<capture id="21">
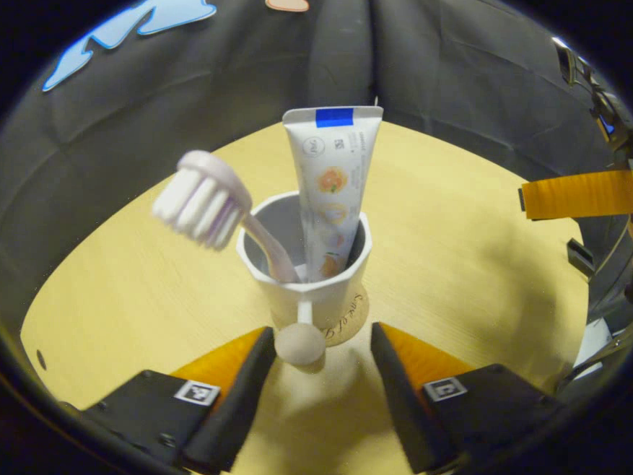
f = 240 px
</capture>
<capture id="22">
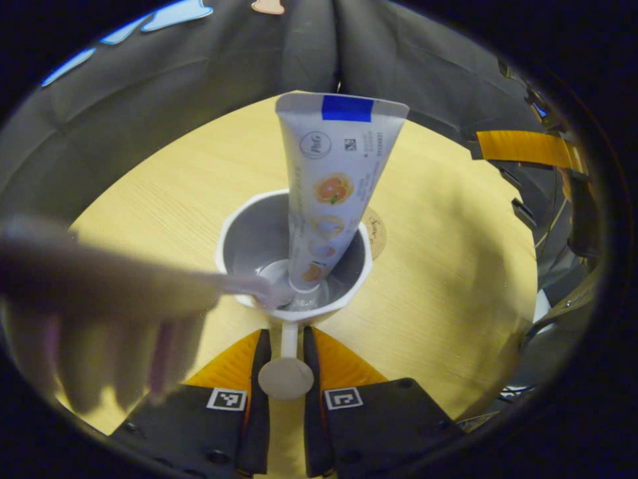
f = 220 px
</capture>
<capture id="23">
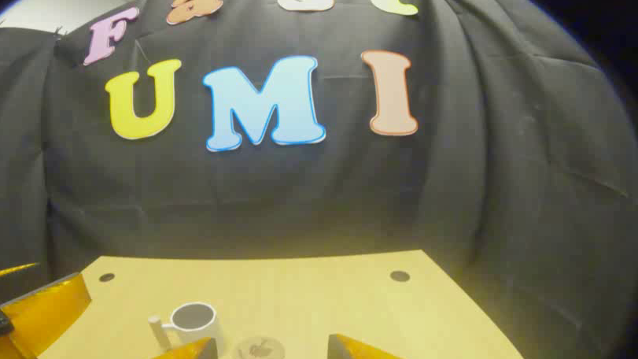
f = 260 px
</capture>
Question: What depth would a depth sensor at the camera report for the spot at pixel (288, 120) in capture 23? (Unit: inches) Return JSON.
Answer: {"estimate_in": 27.9}

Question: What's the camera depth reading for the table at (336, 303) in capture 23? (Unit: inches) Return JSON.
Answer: {"estimate_in": 18.3}

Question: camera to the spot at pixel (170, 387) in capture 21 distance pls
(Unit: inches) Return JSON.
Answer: {"estimate_in": 1.9}

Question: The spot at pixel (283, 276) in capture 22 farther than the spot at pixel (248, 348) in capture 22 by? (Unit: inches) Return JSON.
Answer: {"estimate_in": 2.8}

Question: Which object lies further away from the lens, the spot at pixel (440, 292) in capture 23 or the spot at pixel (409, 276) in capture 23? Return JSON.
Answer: {"estimate": "spot at pixel (409, 276) in capture 23"}

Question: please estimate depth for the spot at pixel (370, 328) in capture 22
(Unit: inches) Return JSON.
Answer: {"estimate_in": 7.8}

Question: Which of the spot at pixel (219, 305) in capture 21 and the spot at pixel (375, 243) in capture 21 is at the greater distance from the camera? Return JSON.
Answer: {"estimate": "spot at pixel (375, 243) in capture 21"}

